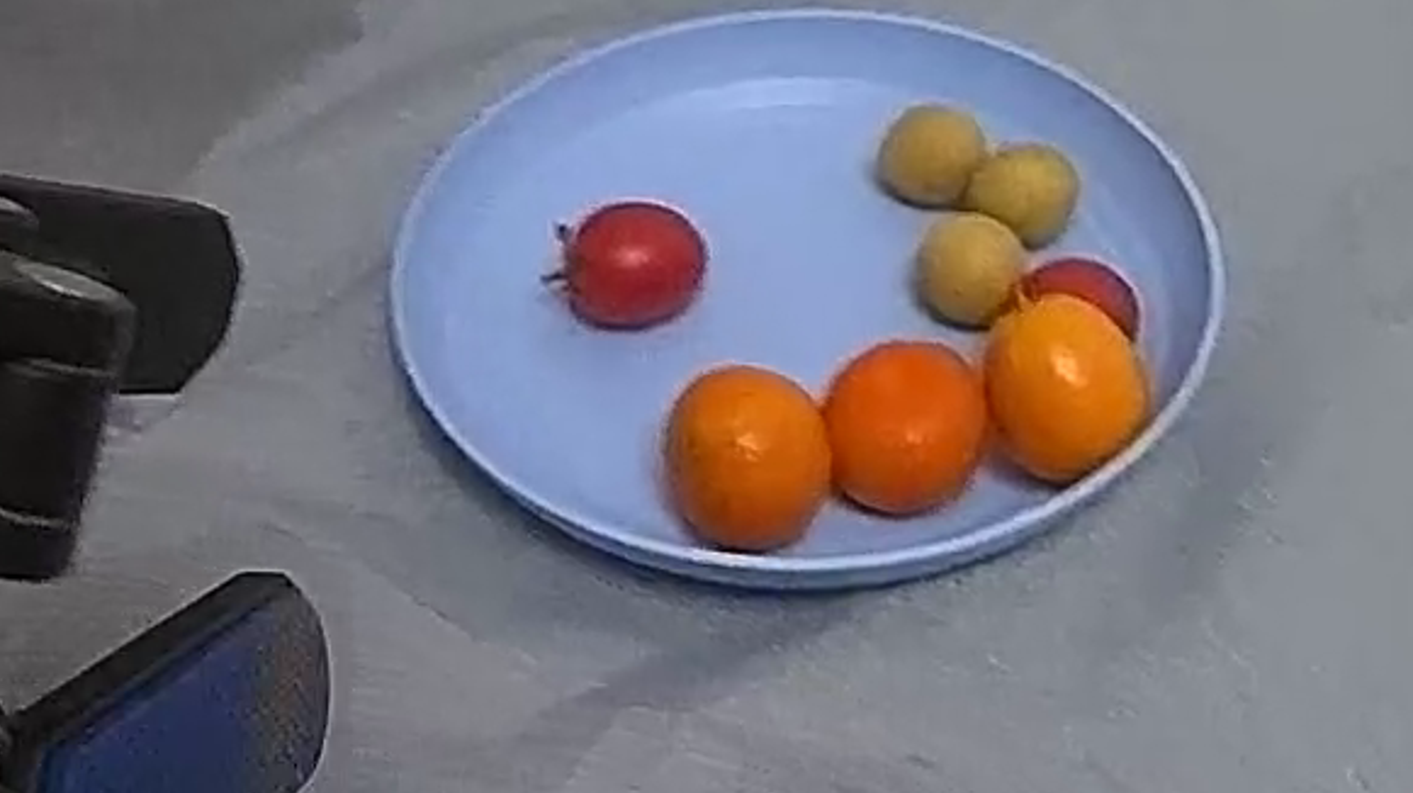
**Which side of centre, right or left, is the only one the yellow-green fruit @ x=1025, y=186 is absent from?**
Left.

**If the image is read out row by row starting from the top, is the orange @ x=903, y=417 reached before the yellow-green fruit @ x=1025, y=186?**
No.

